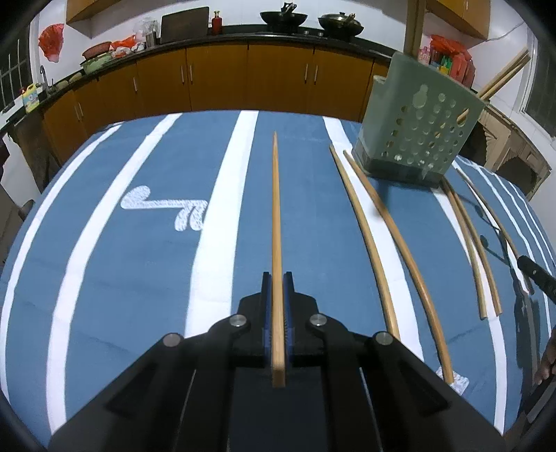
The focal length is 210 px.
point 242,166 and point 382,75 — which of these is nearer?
point 242,166

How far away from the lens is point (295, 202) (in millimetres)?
186

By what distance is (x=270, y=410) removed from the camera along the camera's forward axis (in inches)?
3.29

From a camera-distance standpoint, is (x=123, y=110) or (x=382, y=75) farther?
(x=123, y=110)

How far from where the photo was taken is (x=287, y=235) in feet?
0.532

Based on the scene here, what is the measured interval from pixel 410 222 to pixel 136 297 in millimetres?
245

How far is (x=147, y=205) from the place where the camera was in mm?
171

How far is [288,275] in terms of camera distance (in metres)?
0.117

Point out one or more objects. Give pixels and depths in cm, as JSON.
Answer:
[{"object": "blue striped tablecloth", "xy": [138, 278], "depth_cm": 12.7}, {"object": "round table run orange cabinets", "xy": [215, 83], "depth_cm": 106.2}, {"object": "green perforated utensil holder", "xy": [420, 138], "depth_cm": 17.7}, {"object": "long wooden chopstick", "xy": [276, 208], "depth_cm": 16.6}]

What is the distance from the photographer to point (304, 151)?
0.239 meters

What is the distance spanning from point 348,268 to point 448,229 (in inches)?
5.77

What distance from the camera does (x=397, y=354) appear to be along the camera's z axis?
0.186 feet

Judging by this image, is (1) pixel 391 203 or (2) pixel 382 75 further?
(2) pixel 382 75

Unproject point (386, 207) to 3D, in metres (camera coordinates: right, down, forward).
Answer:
(0.108, -0.019, 0.192)

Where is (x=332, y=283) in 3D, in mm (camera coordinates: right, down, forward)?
(38, 39, 139)

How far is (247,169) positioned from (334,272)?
0.428 ft

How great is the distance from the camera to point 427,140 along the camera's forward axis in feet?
0.578

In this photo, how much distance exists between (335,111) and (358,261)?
1.373 m
